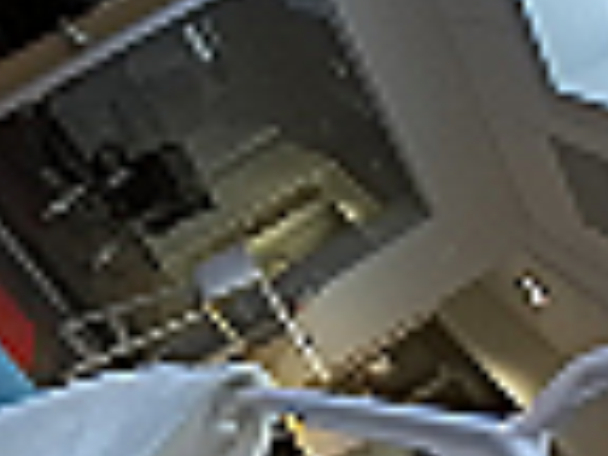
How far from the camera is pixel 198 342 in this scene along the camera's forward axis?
13.420 ft

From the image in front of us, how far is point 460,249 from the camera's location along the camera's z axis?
4.432 metres

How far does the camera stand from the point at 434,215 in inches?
171.92

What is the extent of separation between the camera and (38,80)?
4.113 meters

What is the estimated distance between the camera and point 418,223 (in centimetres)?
437.7

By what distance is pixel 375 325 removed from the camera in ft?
14.463
